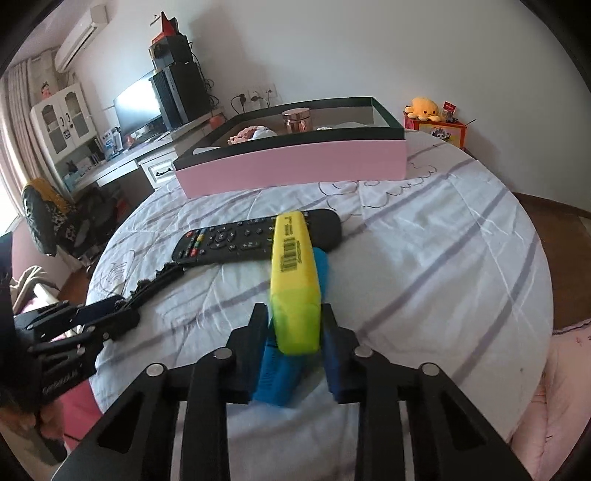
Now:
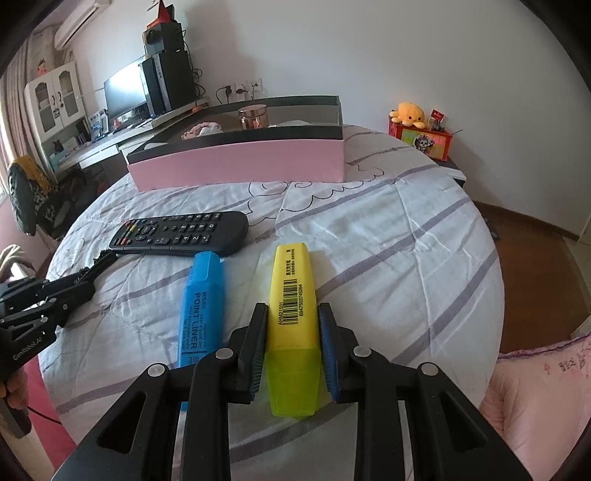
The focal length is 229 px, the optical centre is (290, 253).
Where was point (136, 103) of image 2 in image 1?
[149, 118]
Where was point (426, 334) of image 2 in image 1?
[508, 301]
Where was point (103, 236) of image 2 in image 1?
[158, 245]
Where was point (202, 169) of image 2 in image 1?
[266, 172]
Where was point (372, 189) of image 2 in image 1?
[433, 184]
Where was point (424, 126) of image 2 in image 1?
[440, 119]
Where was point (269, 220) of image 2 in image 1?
[355, 217]
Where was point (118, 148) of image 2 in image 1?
[138, 163]
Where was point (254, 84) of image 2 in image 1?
[268, 90]
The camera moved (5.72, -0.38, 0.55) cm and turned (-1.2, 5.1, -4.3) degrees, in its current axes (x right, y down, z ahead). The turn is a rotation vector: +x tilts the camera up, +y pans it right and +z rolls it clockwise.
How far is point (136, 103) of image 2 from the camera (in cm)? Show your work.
Match in image 1: (149, 118)
Lens distortion: too large to triangulate
Depth by eye ≈ 100.0 cm
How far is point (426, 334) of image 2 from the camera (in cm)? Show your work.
Match in image 1: (508, 301)
Lens distortion: too large to triangulate
Depth by eye ≈ 10.0 cm
